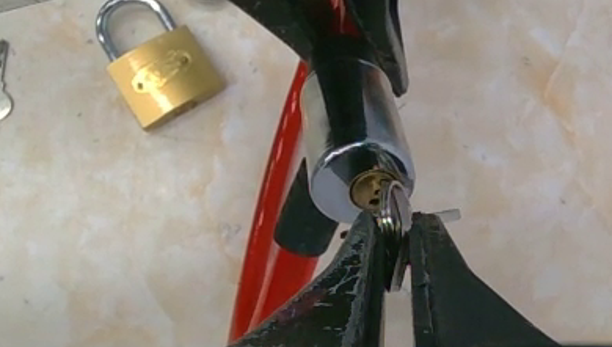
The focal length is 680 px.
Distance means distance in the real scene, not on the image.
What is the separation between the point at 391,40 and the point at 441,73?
0.646ft

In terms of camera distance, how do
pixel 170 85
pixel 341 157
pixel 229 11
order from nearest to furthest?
1. pixel 341 157
2. pixel 170 85
3. pixel 229 11

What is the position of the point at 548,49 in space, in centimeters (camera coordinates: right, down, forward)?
(14.9, -7.6, 39.8)

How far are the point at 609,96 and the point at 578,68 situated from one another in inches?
1.04

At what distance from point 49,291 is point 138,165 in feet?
0.248

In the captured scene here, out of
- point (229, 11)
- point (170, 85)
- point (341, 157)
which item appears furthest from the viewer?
point (229, 11)

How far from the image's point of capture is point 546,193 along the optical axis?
0.385m

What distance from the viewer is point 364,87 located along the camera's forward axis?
17.6cm

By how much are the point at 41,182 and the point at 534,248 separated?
26.9 centimetres

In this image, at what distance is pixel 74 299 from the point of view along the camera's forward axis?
37.2cm

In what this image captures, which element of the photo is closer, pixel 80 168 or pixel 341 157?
pixel 341 157

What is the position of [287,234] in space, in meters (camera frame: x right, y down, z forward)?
(-0.004, 0.016, 0.190)

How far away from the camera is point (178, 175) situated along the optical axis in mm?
382

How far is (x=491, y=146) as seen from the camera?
0.388 m

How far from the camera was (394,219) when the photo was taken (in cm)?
14.1

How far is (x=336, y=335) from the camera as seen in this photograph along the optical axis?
8.4cm

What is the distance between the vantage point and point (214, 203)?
38.0 centimetres

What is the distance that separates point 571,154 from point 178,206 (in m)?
0.227

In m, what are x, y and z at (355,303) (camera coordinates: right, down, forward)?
(0.007, 0.018, 0.095)

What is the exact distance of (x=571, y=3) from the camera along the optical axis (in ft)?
1.320

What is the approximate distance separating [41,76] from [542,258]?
29.3 cm

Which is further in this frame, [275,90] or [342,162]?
[275,90]
